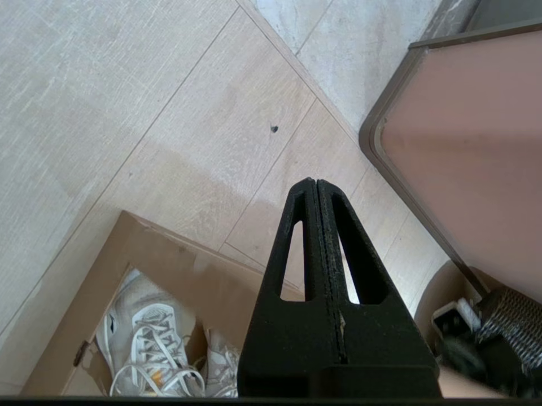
Which is the far one, the spot at pixel (402, 352) or the spot at pixel (419, 166)?

The spot at pixel (419, 166)

Which is the far one, the spot at pixel (232, 169) or the spot at pixel (113, 274)?

The spot at pixel (232, 169)

How far away does the spot at pixel (46, 343) sit from the point where this was shot?

Around 41.3 cm

Estimate how far from the lens the spot at pixel (121, 316) is.

Around 41.4 cm

Give me the depth of the spot at pixel (305, 56).

Around 47.4 cm

Q: distance between the spot at pixel (121, 316) and the spot at pixel (419, 166)?

Around 44.2 cm

